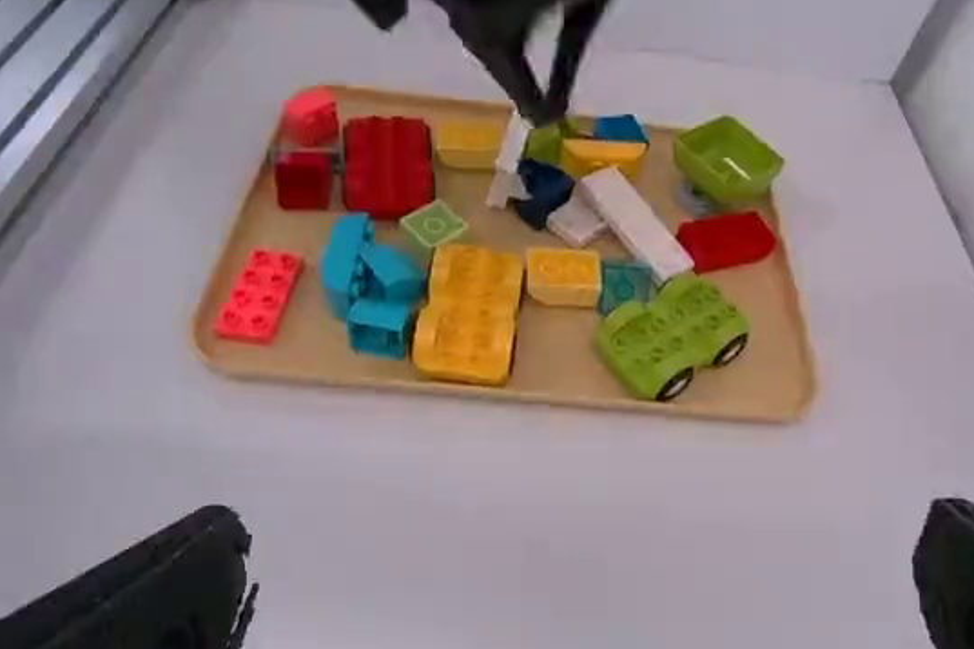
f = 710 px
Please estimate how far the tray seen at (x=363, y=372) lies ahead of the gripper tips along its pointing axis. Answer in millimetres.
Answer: About 280 mm
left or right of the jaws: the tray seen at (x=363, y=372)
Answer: Left
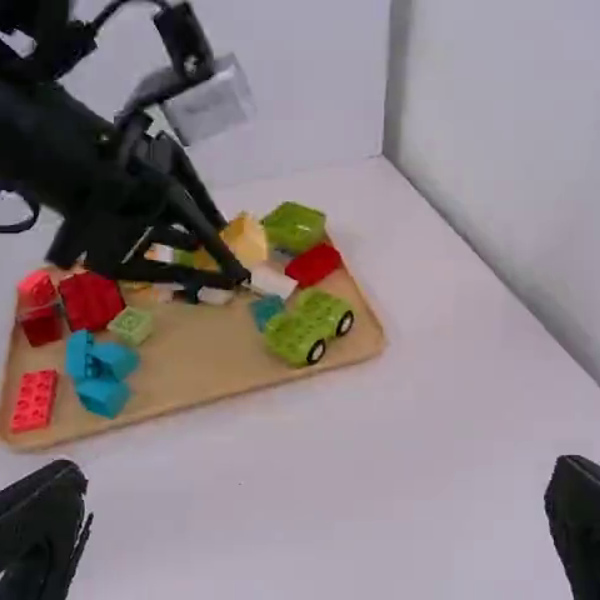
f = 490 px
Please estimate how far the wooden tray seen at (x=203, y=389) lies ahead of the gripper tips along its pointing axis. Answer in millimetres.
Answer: About 322 mm
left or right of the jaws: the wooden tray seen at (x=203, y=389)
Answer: Left
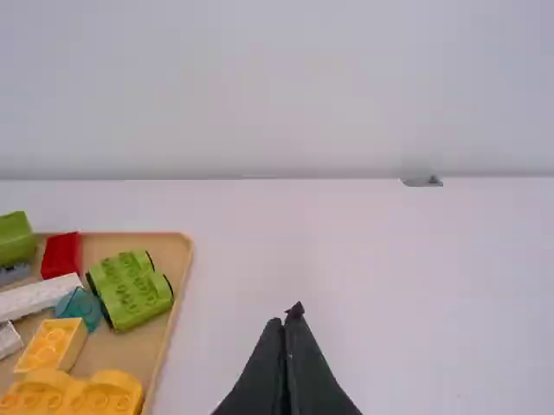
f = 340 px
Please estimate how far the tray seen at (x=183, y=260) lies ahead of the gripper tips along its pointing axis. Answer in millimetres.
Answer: About 257 mm
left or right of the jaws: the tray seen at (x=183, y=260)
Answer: Left
